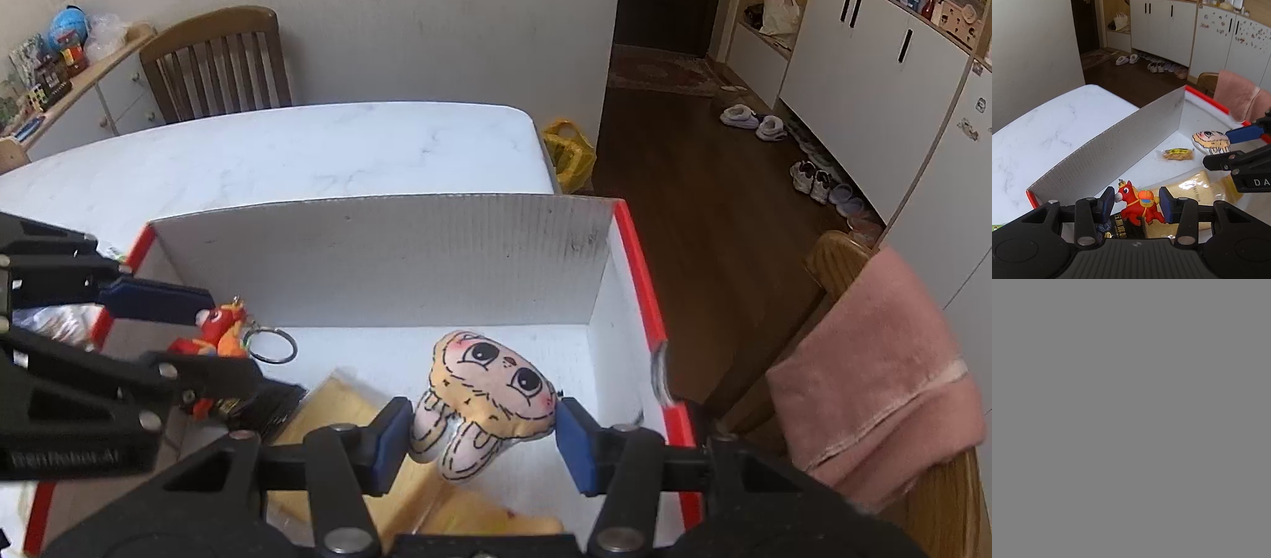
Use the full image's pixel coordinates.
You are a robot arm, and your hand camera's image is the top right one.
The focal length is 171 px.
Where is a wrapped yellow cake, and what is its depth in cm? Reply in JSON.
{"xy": [1198, 191], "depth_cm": 20.6}
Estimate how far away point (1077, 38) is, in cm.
224.5
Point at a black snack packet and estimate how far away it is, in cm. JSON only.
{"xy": [1124, 228], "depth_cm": 19.9}
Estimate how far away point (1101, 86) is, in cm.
187.9
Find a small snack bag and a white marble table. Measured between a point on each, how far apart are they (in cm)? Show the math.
Small snack bag: pixel (1178, 155), depth ≈ 29.1 cm
White marble table: pixel (1024, 139), depth ≈ 34.4 cm
Difference across the image ≈ 34.1 cm
Depth difference = 34.4 − 29.1 = 5.3 cm
Straight-line distance = √(difference across the image² + depth difference²) = √(34.1² + 5.3²) = 34.5 cm
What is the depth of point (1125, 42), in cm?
223.8
